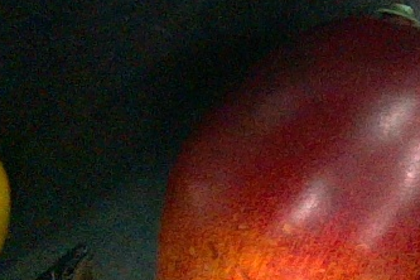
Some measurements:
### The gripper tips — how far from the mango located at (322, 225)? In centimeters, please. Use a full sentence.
The Euclidean distance from the gripper fingertips to the mango located at (322, 225) is 1.6 centimeters.

